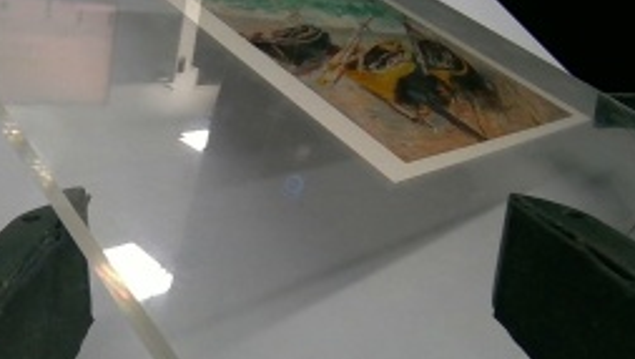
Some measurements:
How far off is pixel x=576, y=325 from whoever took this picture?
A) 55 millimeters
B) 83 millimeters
B
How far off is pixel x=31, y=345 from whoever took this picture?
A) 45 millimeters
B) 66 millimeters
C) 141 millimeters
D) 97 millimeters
B
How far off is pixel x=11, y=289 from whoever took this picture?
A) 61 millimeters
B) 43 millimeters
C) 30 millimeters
A
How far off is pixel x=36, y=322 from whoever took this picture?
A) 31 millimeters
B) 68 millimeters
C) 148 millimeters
B
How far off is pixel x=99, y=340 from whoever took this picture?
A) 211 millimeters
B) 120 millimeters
B
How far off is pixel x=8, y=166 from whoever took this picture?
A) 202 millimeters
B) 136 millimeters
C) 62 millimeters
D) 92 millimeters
B
